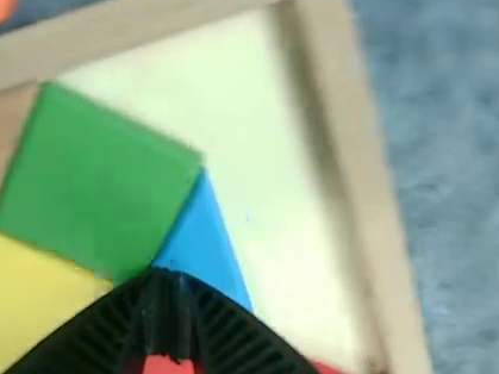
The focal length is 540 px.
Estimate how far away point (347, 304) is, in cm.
13.0
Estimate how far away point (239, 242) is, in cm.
12.3
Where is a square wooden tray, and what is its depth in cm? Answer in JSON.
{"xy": [107, 11], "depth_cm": 9.8}
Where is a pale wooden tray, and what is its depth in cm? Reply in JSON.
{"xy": [350, 100], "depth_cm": 10.6}
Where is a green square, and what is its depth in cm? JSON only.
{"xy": [95, 185], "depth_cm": 10.9}
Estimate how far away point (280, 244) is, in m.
0.124
